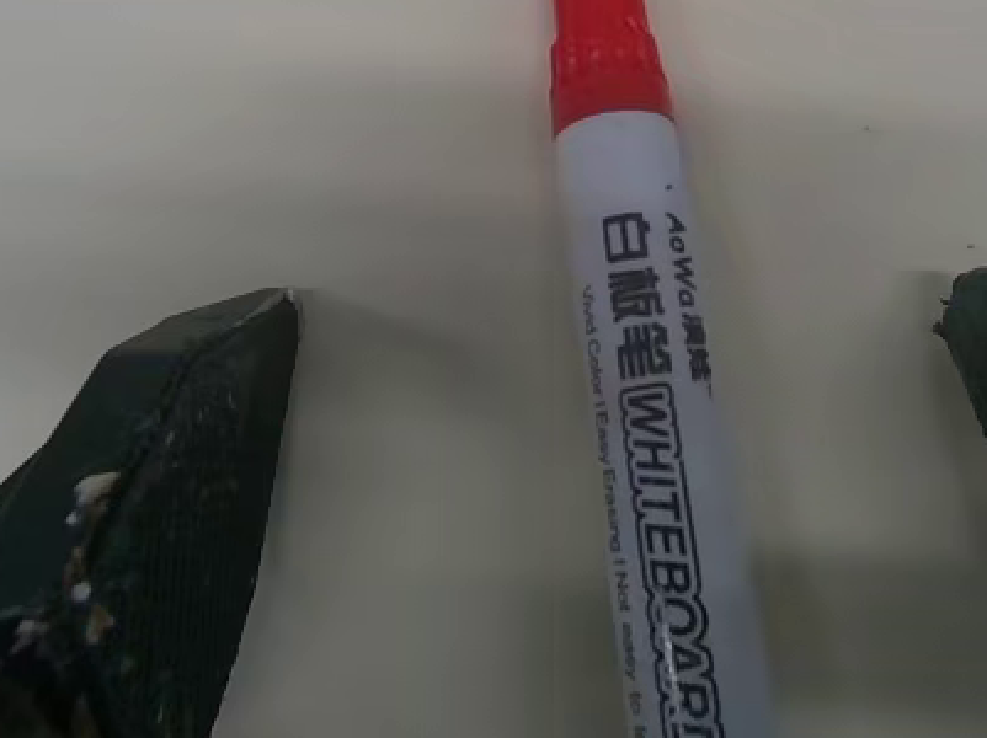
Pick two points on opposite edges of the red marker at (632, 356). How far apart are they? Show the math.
Physical size ~ 1.2 cm
Endpoints: (586, 362), (710, 346)
Size in the image = sqrt((710 - 586)**2 + (362 - 346)**2) = 125 px
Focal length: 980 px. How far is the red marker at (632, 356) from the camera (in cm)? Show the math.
Depth = focal length * physical size / size in the image = 980 * 1.2 / 125 = 9.4 cm
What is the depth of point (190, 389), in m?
0.073
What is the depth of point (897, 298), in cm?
11.0
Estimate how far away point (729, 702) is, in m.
0.084
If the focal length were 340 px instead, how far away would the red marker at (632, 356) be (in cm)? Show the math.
Depth = focal length * physical size / size in the image = 340 * 1.2 / 125 = 3.3 cm
